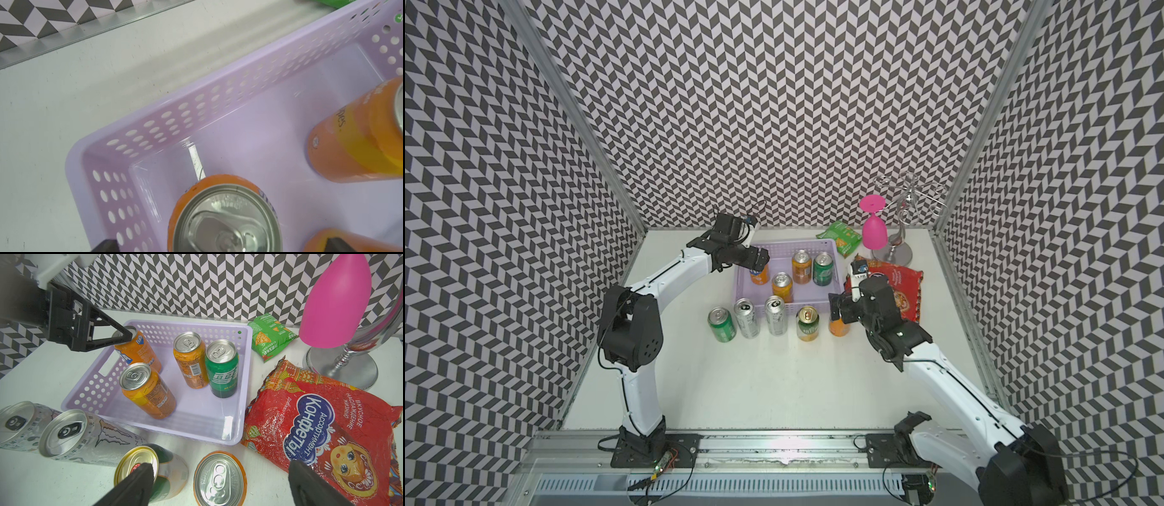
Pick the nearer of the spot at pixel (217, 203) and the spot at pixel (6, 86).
spot at pixel (217, 203)
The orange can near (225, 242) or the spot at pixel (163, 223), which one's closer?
orange can near (225, 242)
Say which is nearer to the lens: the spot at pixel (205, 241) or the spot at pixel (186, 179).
spot at pixel (205, 241)
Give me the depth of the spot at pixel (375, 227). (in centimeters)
21.7
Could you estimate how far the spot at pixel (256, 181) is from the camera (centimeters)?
22.9
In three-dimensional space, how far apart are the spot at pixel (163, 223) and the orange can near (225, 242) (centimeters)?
12.8
